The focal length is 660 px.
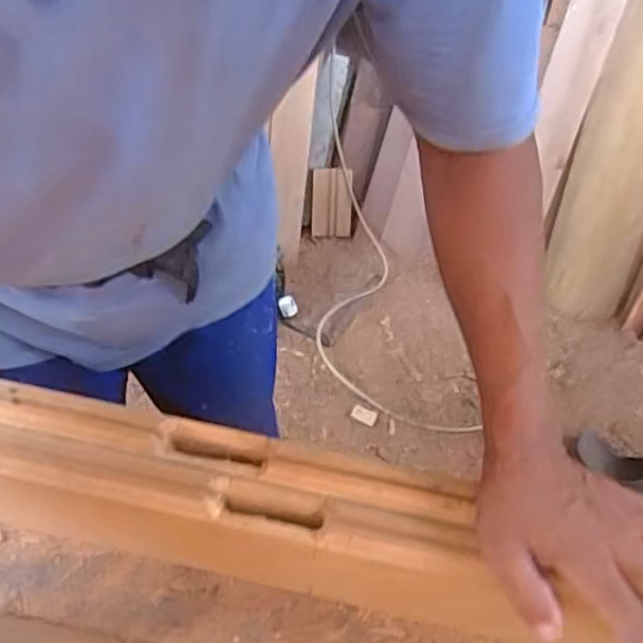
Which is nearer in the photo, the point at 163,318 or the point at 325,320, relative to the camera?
the point at 163,318

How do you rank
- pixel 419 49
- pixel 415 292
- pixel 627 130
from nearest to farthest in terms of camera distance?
pixel 419 49, pixel 627 130, pixel 415 292

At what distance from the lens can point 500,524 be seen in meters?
0.424

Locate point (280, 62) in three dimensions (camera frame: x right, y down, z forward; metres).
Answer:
(-0.022, -0.139, 0.356)

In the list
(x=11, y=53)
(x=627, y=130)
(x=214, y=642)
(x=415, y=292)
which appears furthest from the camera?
(x=415, y=292)

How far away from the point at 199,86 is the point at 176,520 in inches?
11.38

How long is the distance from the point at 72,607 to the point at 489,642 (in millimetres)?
319

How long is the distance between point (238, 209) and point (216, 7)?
323 millimetres

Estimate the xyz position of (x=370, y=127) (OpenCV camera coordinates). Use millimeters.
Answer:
(128, -506, 1720)

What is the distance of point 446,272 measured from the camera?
1.546 ft

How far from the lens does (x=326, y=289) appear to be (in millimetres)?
1634

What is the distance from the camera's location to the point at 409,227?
1713mm

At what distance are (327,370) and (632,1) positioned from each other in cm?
97.2

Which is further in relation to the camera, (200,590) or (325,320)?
(325,320)

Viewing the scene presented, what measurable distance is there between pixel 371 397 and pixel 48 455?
0.985m

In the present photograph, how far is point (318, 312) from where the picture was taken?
1.580 meters

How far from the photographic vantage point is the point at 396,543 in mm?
444

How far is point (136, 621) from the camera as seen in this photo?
0.499m

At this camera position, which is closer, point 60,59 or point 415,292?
point 60,59

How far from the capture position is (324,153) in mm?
1749

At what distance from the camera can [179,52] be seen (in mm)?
299

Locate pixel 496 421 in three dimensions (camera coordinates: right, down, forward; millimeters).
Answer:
(117, 67, 443)

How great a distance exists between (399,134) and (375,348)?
0.574 m
